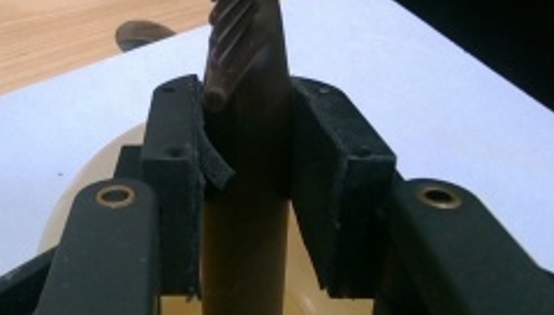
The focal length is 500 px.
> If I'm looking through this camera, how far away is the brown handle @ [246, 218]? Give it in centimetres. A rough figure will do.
10
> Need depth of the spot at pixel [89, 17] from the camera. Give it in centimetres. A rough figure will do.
32
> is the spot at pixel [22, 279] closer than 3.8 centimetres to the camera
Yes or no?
No
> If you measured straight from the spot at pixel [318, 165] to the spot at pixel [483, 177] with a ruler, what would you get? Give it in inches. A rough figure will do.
11
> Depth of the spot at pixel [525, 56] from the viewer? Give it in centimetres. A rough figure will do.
109
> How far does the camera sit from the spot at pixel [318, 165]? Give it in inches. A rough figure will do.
3
